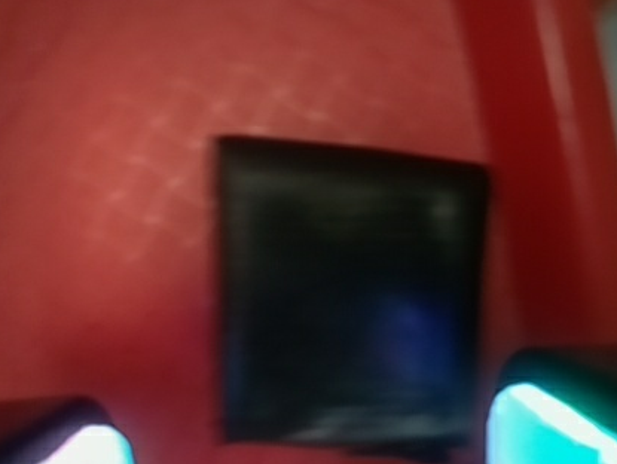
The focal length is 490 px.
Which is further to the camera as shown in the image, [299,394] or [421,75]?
[421,75]

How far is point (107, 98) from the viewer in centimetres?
9.2

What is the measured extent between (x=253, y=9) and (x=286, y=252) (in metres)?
0.05

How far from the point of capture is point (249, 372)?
71 mm

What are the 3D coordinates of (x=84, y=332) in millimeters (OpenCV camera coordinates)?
(-44, 20, 95)

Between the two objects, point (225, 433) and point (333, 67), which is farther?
point (333, 67)

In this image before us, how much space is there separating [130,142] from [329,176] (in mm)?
44

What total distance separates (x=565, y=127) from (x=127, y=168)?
7.8cm

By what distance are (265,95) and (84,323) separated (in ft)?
0.18

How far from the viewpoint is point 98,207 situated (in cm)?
9.3

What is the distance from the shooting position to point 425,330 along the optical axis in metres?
0.07

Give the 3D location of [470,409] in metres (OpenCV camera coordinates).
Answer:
(0.025, 0.027, 0.074)

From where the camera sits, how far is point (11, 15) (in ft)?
0.29

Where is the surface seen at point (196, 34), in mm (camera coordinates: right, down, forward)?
(-21, -37, 92)

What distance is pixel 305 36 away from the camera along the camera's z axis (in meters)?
0.09

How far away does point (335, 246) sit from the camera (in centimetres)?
7.0

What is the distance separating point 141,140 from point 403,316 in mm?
58

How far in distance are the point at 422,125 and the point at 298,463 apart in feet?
0.24

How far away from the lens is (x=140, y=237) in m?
0.09

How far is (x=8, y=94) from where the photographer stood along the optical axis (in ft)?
0.30

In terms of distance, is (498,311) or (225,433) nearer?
(225,433)
